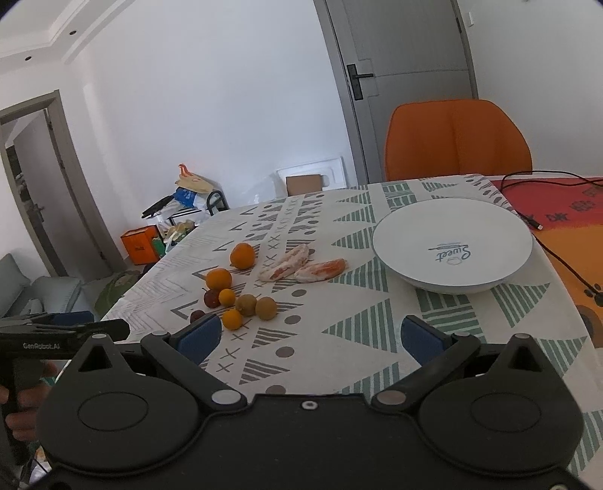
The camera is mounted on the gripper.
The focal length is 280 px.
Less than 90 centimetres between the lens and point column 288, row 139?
no
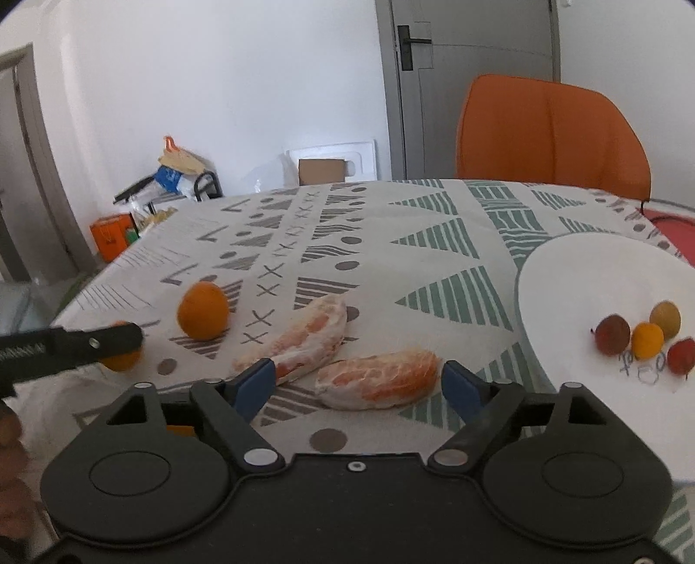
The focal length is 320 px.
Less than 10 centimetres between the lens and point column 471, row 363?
no
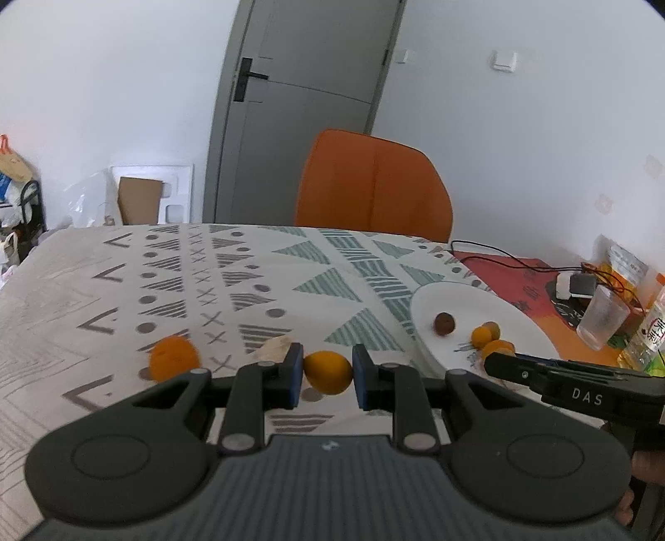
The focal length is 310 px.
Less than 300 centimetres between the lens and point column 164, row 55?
yes
